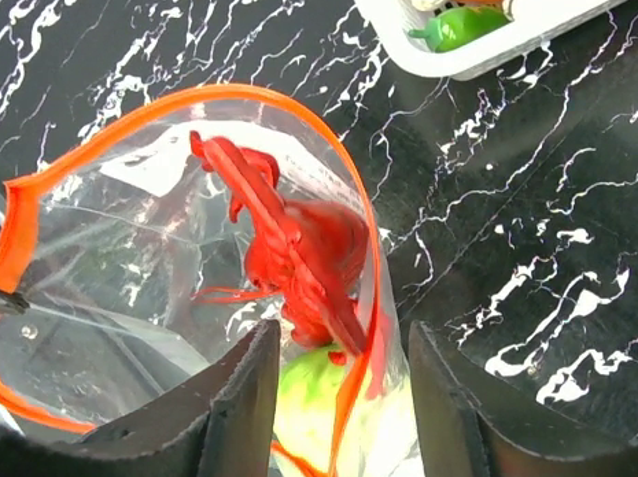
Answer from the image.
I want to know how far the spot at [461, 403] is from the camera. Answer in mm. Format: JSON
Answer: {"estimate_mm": 84}
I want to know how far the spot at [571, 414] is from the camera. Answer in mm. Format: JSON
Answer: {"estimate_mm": 356}
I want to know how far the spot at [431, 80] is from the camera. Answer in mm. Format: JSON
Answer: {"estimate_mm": 429}
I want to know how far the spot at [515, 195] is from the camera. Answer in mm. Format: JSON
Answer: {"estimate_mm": 393}
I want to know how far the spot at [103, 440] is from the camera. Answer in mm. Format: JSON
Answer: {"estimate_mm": 72}
